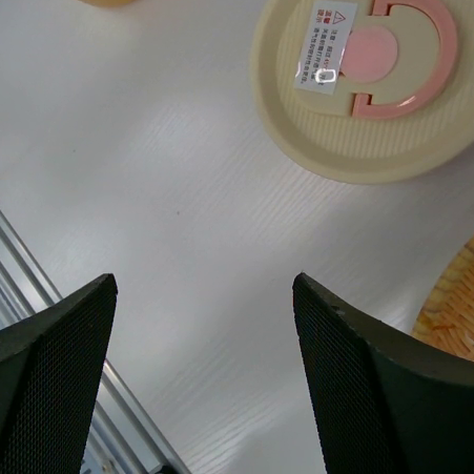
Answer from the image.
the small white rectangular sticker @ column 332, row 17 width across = 2 centimetres.
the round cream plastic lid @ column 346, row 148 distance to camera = 19 centimetres.
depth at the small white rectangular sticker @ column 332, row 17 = 18 centimetres.
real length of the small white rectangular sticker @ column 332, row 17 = 4 centimetres.
